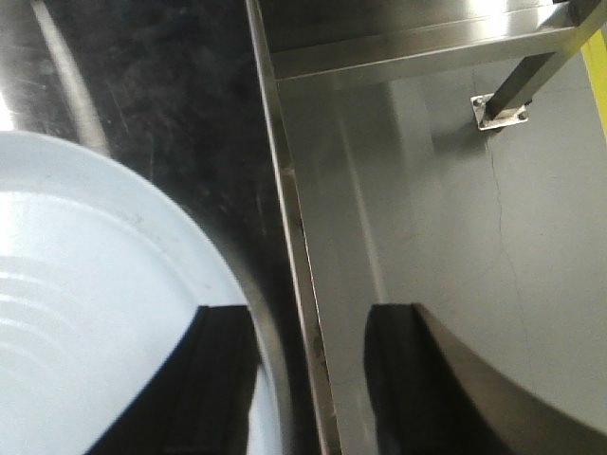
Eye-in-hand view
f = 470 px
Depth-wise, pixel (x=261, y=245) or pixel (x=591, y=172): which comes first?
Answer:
pixel (x=261, y=245)
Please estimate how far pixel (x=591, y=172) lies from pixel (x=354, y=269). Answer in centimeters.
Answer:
51.5 centimeters
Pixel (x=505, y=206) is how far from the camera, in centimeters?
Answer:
95.3 centimeters
